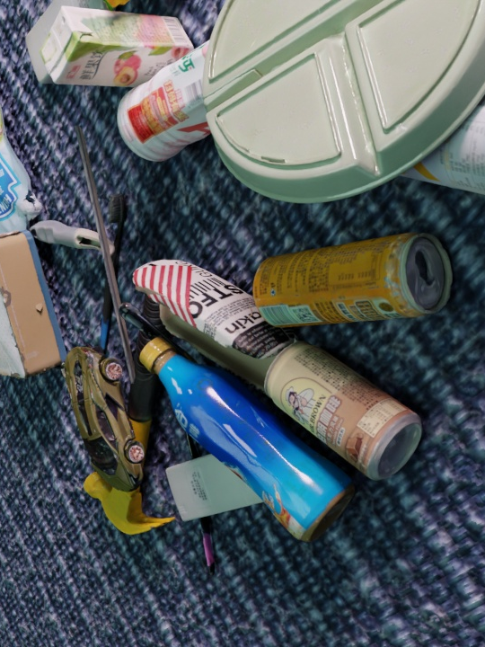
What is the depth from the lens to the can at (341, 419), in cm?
62.9
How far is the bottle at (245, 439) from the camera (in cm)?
69.7
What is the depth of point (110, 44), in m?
0.682
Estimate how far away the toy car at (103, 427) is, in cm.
84.4
